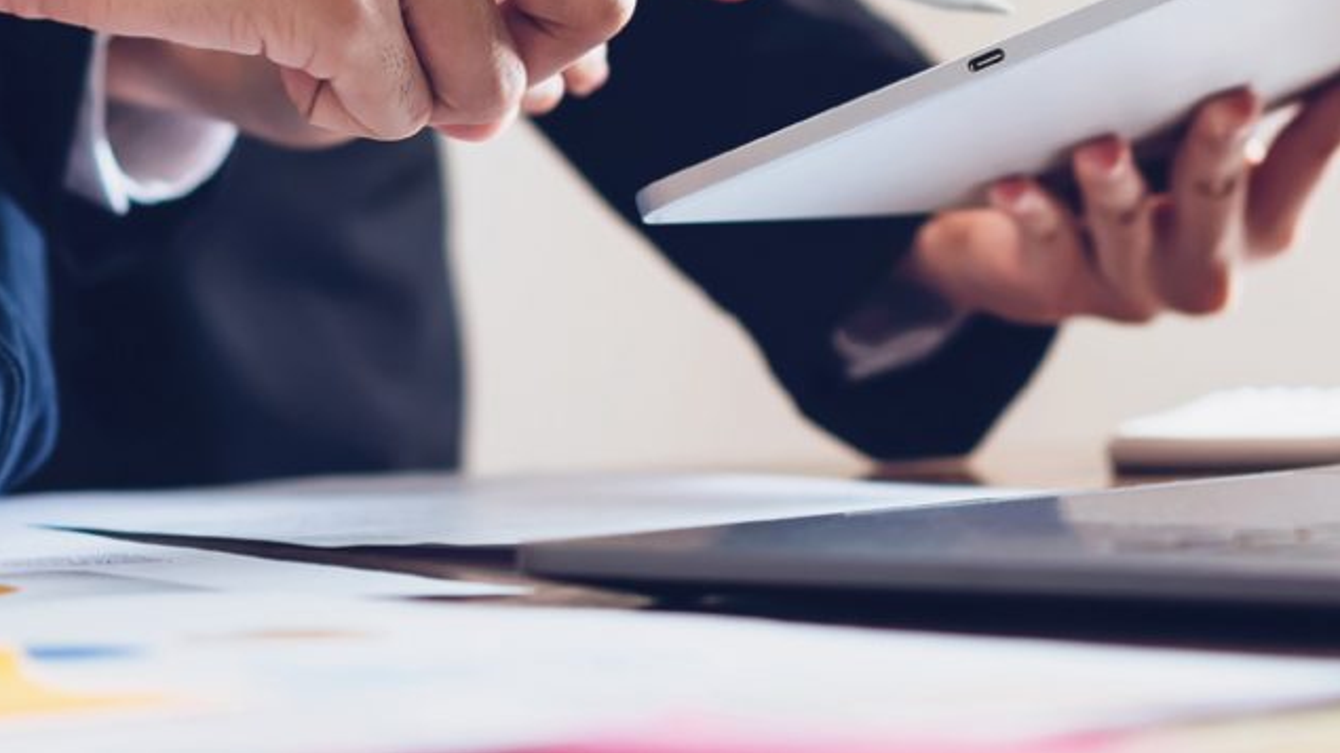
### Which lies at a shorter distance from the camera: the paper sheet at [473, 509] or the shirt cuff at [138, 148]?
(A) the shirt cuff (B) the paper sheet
(B) the paper sheet

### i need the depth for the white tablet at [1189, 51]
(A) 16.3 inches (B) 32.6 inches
(B) 32.6 inches

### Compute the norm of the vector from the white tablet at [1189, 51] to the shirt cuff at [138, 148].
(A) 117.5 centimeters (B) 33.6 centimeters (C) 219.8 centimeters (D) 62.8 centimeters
(B) 33.6 centimeters

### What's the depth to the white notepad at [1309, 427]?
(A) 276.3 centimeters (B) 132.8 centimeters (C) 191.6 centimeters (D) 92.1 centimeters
(D) 92.1 centimeters

